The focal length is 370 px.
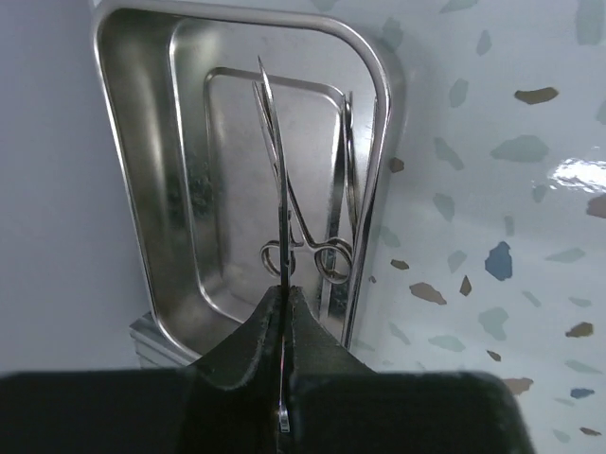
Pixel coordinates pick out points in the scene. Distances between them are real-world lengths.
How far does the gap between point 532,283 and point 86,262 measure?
35.7 centimetres

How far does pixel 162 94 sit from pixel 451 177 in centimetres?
18.0

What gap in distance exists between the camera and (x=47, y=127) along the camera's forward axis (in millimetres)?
277

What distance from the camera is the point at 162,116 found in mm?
238

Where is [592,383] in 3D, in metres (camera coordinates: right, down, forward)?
(0.143, 0.077, 0.184)

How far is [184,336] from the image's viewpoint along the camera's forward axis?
29.6cm

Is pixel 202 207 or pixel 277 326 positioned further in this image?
pixel 202 207

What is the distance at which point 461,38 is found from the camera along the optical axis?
0.14 m

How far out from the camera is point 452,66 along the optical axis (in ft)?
0.49

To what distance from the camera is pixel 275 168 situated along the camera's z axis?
0.22 m

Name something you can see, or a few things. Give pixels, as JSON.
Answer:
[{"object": "thin ring-handled instrument", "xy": [282, 180]}]

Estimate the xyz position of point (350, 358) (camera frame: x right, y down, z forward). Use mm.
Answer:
(9, 27, 78)

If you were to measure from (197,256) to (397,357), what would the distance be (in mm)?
170

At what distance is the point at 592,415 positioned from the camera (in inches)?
7.55

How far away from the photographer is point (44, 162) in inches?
11.12

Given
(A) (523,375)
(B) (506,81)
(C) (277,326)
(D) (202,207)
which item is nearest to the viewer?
(C) (277,326)

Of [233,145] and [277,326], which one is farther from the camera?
[233,145]

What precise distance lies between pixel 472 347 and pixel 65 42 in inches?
13.60
